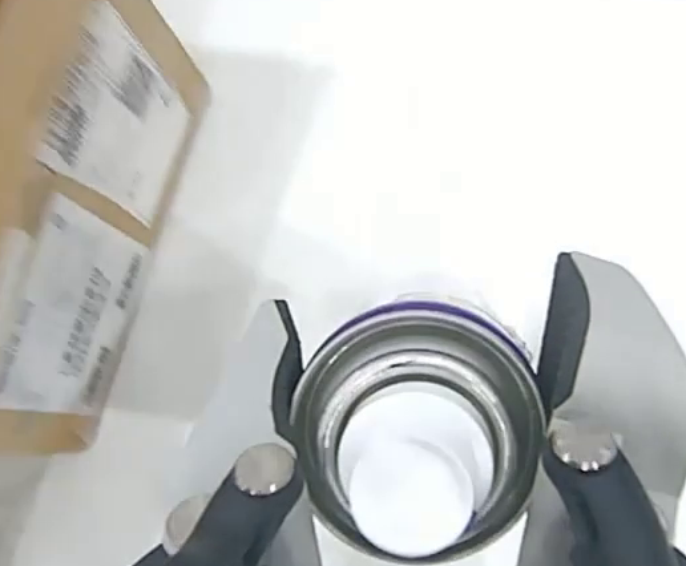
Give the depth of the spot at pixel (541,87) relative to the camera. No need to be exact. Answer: 39 cm
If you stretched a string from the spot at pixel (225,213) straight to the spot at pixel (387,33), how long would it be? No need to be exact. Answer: 15 cm
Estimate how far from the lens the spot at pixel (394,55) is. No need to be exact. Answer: 41 cm
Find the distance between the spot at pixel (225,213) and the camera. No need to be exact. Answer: 41 cm
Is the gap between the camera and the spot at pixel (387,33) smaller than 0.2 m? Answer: No
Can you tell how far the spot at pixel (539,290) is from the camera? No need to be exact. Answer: 37 cm
